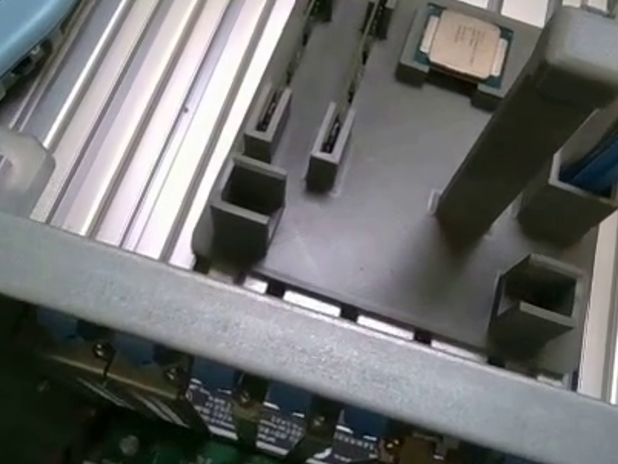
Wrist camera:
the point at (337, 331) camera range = 12.4 centimeters
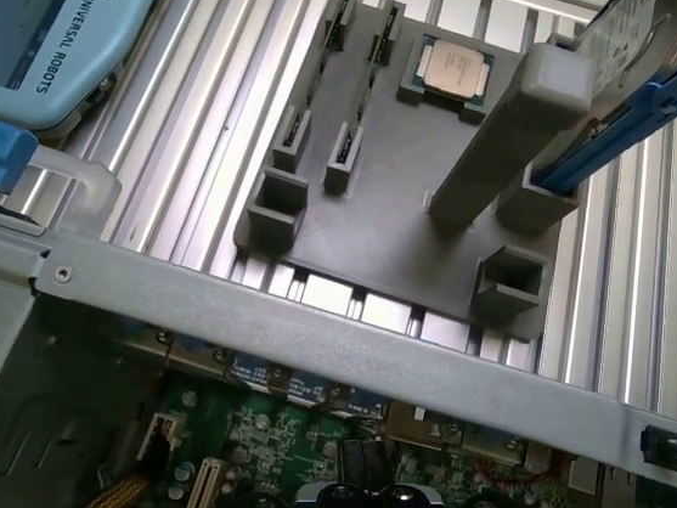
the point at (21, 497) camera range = 14.5 centimeters
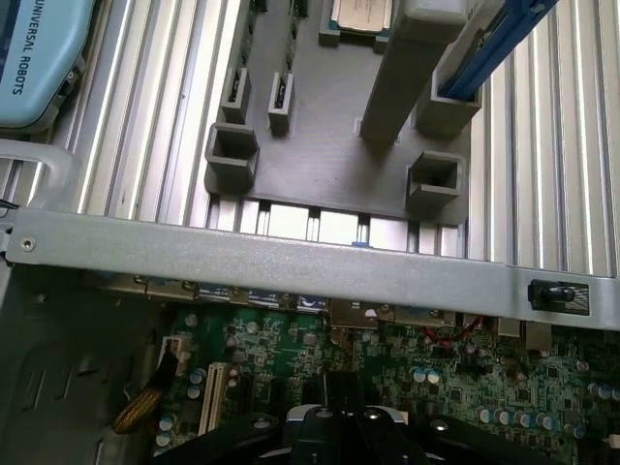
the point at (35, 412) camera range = 13.9 centimeters
